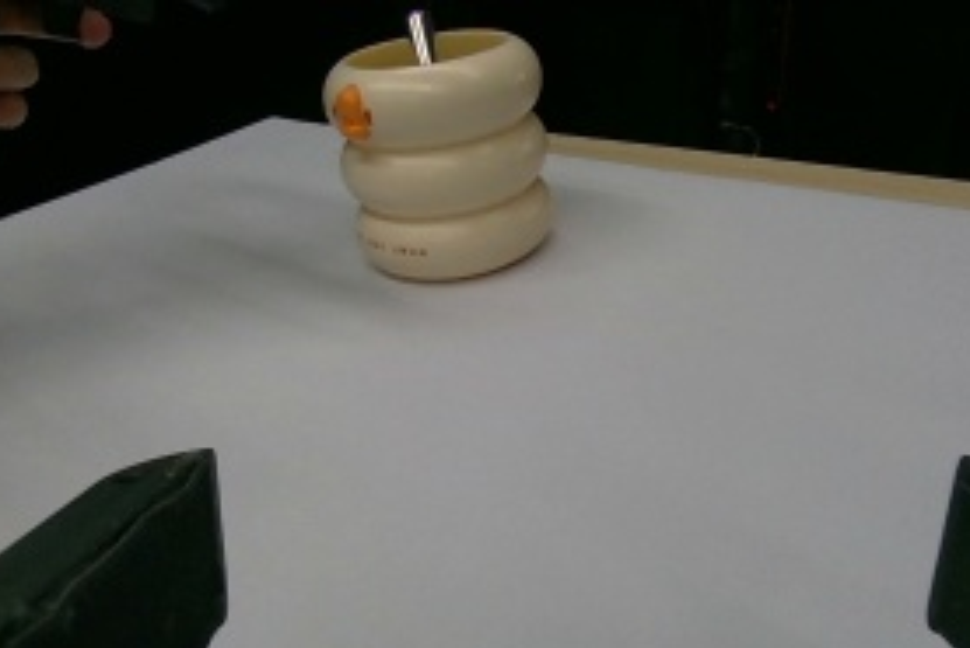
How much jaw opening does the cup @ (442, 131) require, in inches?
about 3.7 inches
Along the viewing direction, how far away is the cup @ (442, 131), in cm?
about 33.1 centimetres
